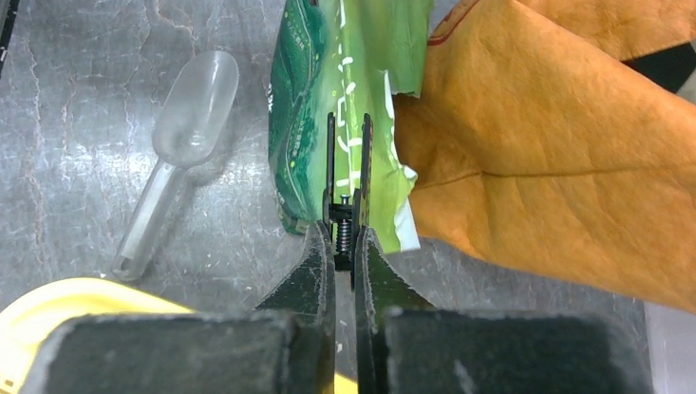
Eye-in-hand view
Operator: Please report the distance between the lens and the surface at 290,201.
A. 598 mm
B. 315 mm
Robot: B
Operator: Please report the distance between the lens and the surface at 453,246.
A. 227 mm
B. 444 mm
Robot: B
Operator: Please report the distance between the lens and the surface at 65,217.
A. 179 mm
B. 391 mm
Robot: B
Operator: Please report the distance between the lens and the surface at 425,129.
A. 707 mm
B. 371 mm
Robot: B
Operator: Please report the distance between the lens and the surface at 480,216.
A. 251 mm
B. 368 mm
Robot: B
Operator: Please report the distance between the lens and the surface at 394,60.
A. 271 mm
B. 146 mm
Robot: A
